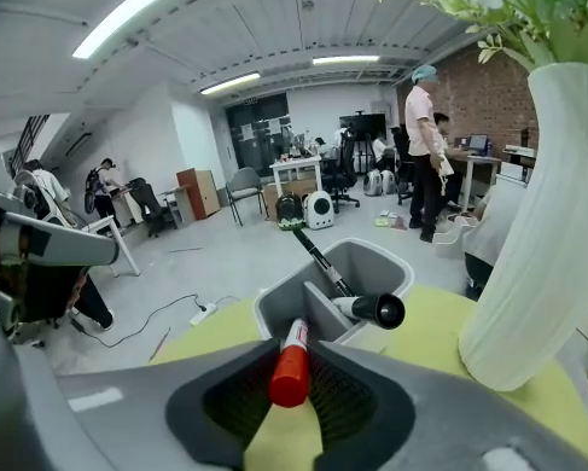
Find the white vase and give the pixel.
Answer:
(547, 216)

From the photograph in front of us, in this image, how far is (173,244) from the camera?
8.060 ft

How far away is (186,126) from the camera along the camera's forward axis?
3.10 meters

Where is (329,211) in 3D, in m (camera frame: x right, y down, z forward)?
(0.383, -0.261, 1.988)

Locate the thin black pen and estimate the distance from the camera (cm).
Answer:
(316, 255), 18.3 cm

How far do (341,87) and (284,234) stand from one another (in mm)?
4609

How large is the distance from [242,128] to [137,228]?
376.8 cm

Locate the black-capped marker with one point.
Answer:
(377,308)

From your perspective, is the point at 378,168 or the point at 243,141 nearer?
the point at 378,168

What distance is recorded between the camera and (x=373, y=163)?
4.21 meters

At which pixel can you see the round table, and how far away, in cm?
(426,339), 14.4 cm

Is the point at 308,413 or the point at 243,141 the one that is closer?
the point at 308,413

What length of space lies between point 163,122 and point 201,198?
5.476ft

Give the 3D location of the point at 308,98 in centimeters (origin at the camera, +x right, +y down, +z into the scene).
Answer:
(38.1, -362.3, 428.2)

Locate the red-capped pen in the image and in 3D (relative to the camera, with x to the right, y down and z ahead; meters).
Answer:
(290, 373), at (-0.001, 0.058, 0.064)

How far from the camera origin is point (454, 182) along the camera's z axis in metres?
1.89

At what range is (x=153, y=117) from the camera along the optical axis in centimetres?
269.9

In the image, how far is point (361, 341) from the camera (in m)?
0.12

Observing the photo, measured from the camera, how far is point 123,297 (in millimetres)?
1376

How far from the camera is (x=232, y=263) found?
1653 millimetres

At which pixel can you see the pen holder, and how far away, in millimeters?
(380,262), 157 millimeters

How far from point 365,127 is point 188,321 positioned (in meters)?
5.28

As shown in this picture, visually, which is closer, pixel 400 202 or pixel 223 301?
pixel 223 301
